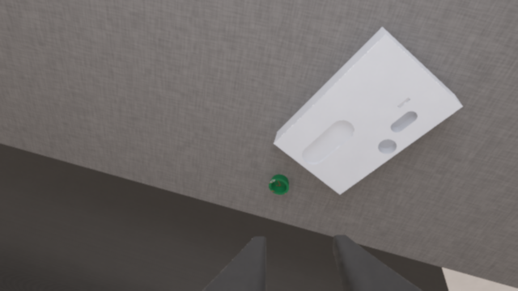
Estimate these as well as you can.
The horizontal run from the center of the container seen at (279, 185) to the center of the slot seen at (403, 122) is 24 centimetres.
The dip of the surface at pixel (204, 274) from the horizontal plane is 90°.
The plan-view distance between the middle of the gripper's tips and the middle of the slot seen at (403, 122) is 17 centimetres.
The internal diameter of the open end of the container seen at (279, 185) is 3 centimetres.
